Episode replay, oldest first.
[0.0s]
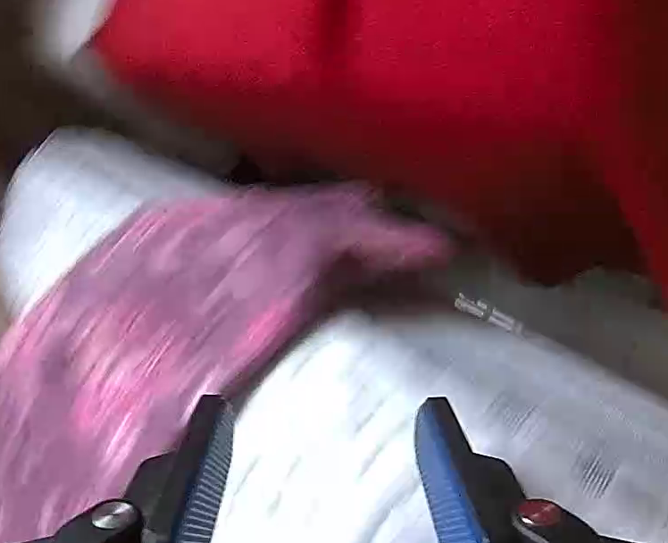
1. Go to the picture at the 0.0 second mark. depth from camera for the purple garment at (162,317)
Roughly 0.191 m.
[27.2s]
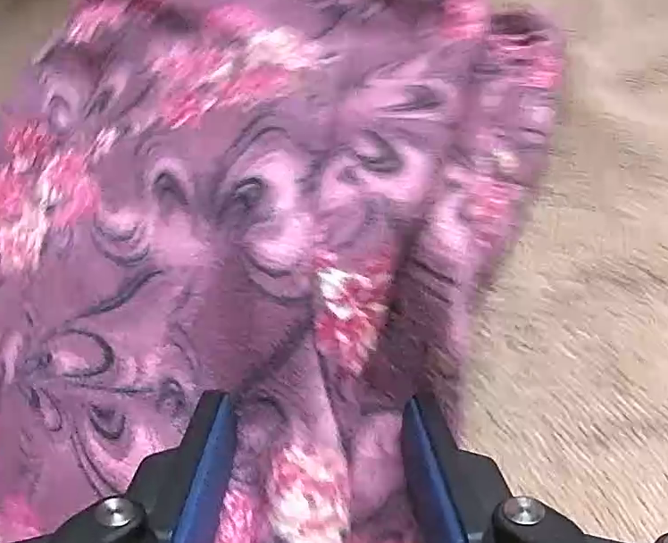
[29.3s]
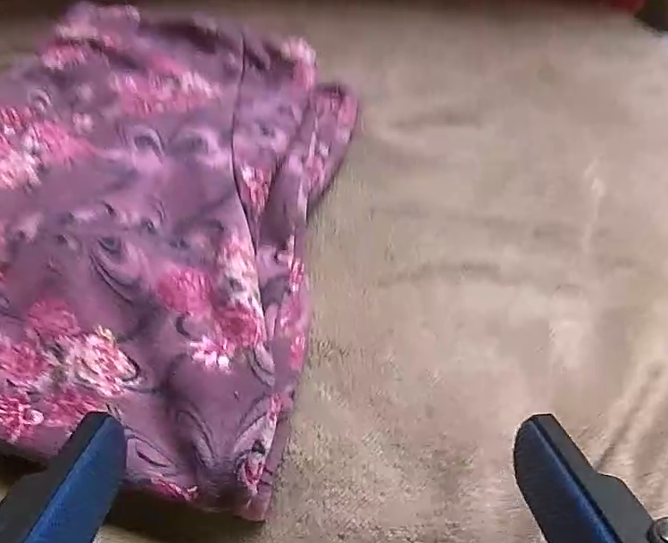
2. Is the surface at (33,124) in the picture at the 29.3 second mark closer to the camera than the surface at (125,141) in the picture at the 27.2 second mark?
No.
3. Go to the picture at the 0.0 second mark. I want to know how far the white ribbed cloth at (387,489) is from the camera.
Roughly 0.131 m.
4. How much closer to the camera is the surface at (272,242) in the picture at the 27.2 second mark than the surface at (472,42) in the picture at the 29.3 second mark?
0.314 m.
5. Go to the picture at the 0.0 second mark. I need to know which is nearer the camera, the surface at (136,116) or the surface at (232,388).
The surface at (232,388).
